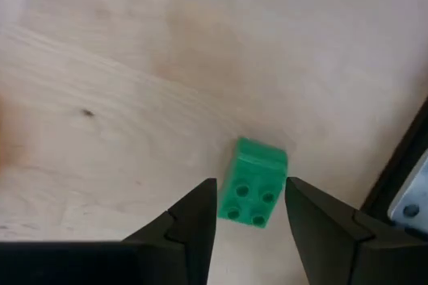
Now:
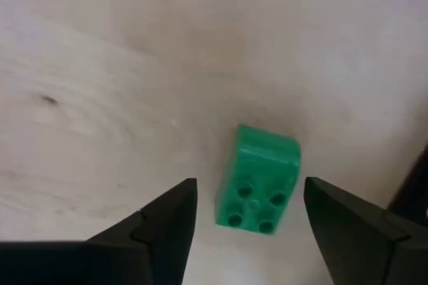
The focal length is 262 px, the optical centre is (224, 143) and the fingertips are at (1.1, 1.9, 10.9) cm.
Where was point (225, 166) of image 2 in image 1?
[225, 170]
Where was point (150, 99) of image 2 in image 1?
[170, 115]
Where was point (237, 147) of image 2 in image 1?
[237, 156]
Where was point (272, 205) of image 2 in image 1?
[264, 203]
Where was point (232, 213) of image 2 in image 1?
[231, 208]
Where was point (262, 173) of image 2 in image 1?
[257, 177]
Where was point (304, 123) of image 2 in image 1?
[291, 135]
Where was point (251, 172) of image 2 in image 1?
[248, 176]
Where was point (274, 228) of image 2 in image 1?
[265, 221]
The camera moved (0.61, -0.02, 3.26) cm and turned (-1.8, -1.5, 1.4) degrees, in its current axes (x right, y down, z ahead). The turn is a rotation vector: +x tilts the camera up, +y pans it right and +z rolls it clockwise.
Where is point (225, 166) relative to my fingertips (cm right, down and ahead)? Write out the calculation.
In image 1: (225, 170)
Lens distortion: small
Without the rotation = (225, 170) rotated by (1.8, 1.5, -1.4) degrees = (232, 162)
Disparity in x = 232 - 225 = 7 px, too small to triangulate
Depth by eye ≈ 14.1 cm
Right of the camera = (x - centre x) * depth / focal length = (225 - 224) * 14.1 / 262 = 0.1 cm
Down from the camera = (y - centre y) * depth / focal length = (166 - 143) * 14.1 / 262 = 1.2 cm
Offset = (right, down, depth) - fingertips = (0.1, 1.2, 14.1) - (1.1, 1.9, 10.9) = (-1.0, -0.7, 3.2) cm
Would the fingertips close on that exact spot? no
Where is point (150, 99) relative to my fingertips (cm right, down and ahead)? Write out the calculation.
In image 1: (170, 115)
Lens distortion: small
Without the rotation = (170, 115) rotated by (1.8, 1.5, -1.4) degrees = (176, 108)
Disparity in x = 176 - 150 = 26 px
Pixels from centre = 176 - 224 = -48 px
Depth = (focal length * move right - pixels from centre * move ahead) / disparity = (262 * 0.61 - (-48) * 3.26) / 26 = (159.82 - (-156.48)) / 26 = 316.3 / 26 = 12.2 cm
Right of the camera = (x - centre x) * depth / focal length = (150 - 224) * 12.2 / 262 = -3.4 cm
Down from the camera = (y - centre y) * depth / focal length = (99 - 143) * 12.2 / 262 = -2.0 cm
Offset = (right, down, depth) - fingertips = (-3.4, -2.0, 12.2) - (1.1, 1.9, 10.9) = (-4.5, -3.9, 1.3) cm
Would the fingertips close on that exact spot? no
